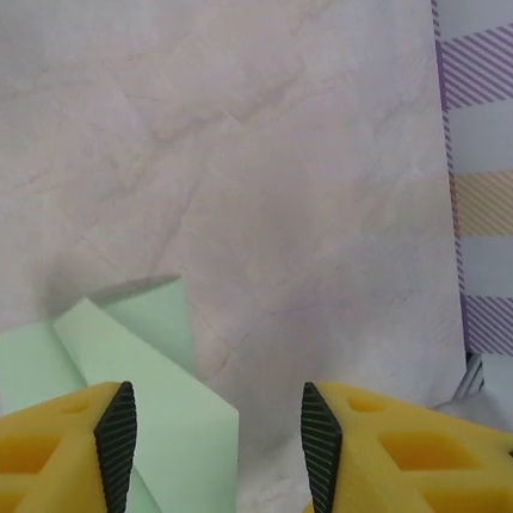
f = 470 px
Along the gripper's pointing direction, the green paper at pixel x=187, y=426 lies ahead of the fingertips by 7.9 cm.
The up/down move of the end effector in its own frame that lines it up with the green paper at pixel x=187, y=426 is 9.7 cm down.
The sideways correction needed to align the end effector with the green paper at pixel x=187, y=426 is 1.2 cm left.
